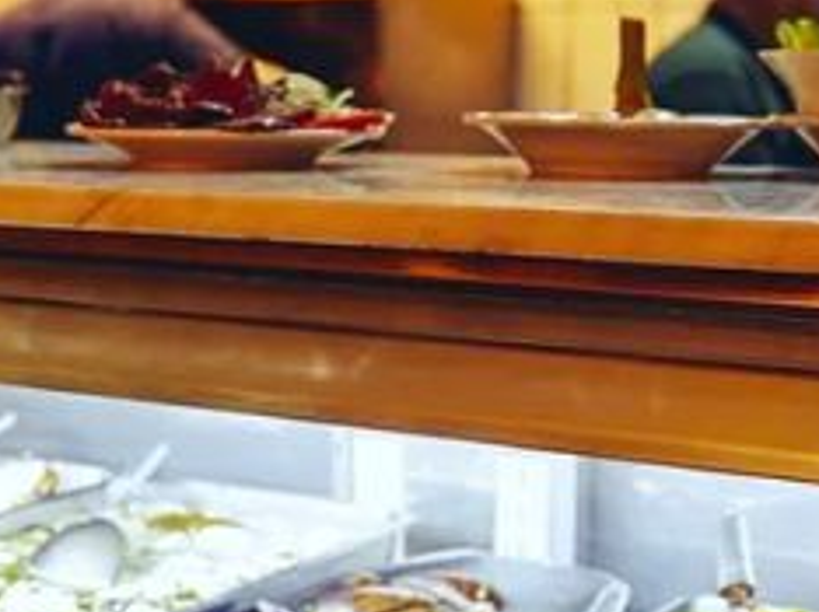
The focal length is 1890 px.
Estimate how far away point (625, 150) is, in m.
2.03
